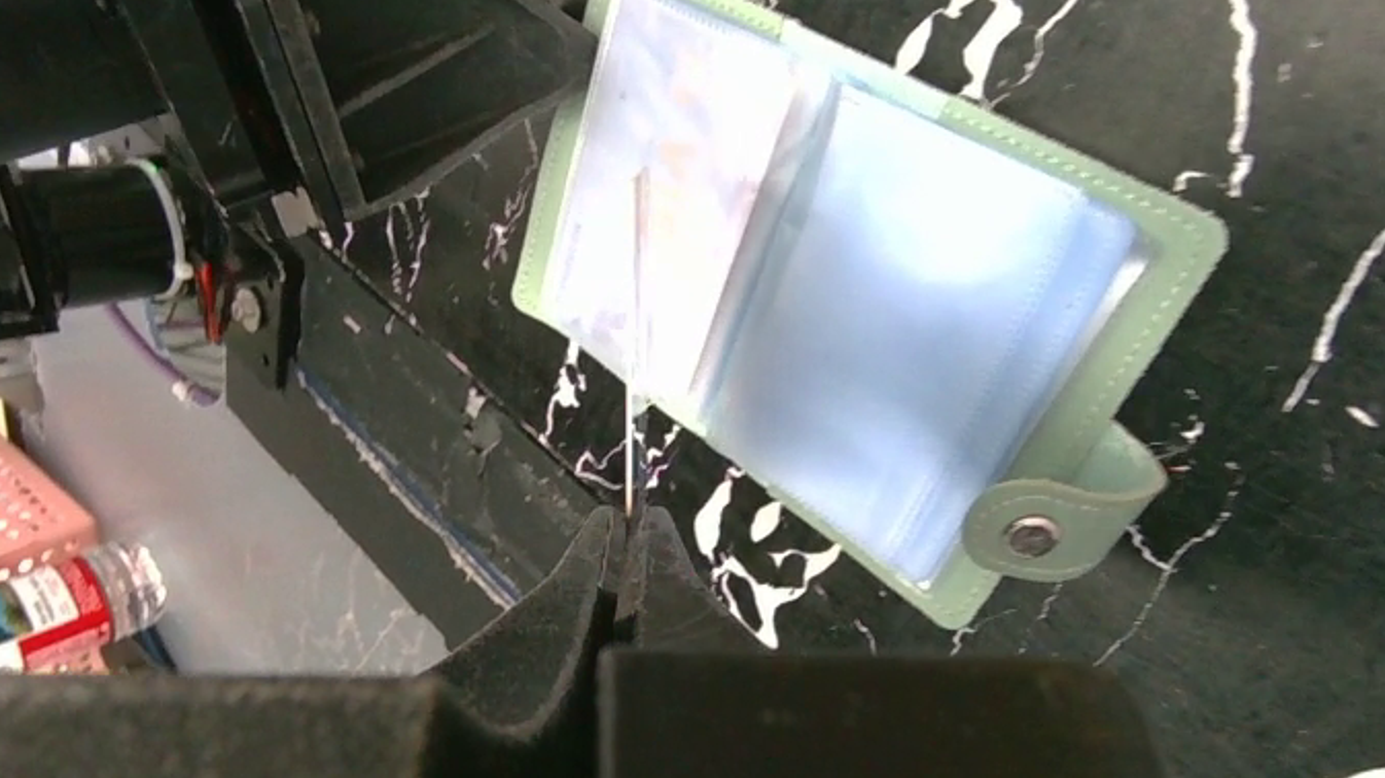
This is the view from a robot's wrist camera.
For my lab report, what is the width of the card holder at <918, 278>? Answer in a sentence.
The physical width of the card holder at <918, 278> comes out to 101 mm.
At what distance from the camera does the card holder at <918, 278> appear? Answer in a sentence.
Relative to the camera, the card holder at <918, 278> sits at a depth of 189 mm.
